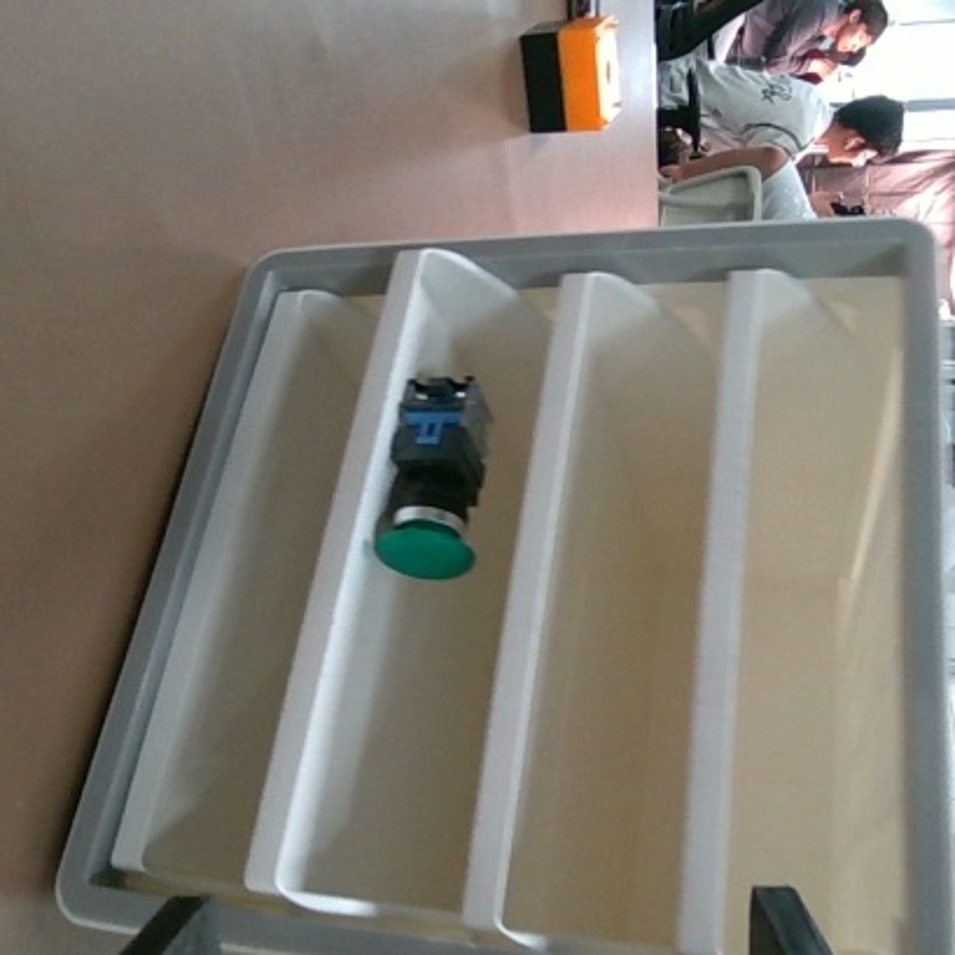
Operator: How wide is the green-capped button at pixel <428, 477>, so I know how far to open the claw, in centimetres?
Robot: around 3.5 cm
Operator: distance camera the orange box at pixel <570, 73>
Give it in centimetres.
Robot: around 72.6 cm
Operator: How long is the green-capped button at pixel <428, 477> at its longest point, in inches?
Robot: around 3.2 in
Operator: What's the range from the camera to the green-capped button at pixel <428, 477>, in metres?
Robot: around 0.354 m
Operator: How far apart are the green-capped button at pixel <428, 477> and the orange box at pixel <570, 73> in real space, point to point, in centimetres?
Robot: around 52.6 cm
